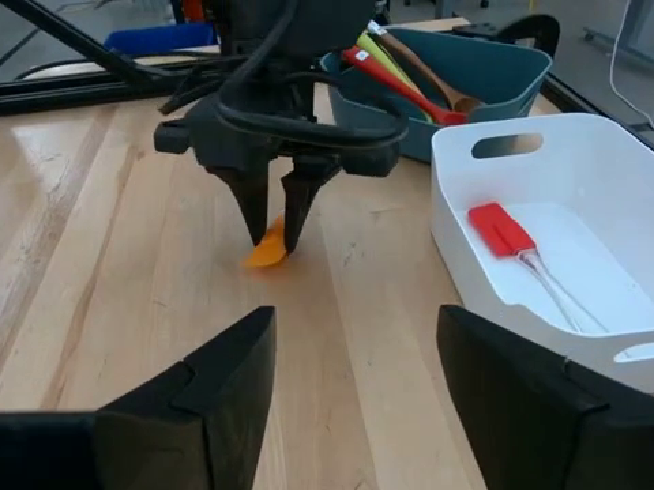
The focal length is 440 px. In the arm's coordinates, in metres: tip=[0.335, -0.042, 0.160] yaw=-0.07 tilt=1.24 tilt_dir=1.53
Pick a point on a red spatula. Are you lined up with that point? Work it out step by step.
Red spatula: at (502, 230)
Spot straight below the gripper: below the picture
Gap right in the picture: about 0.126 m
Gap up in the picture: about 0.202 m
Picture right, in the arm's axes = (cos(yaw), sin(yaw)) = (cos(-0.07), sin(-0.07)) = (0.998, -0.070)
Picture up, in the arm's axes = (-sin(yaw), cos(yaw)) = (0.070, 0.998)
Move = gap right * picture right + gap up * picture up = 0.126 * (0.998, -0.070) + 0.202 * (0.070, 0.998) = (0.140, 0.193) m
Target = tip + move = (0.335, -0.042) + (0.140, 0.193) = (0.475, 0.151) m
Length of the move = sqrt(0.140^2 + 0.193^2) = 0.238 m
Lined up (within 0.02 m)? 0.238 >= 0.02, so no
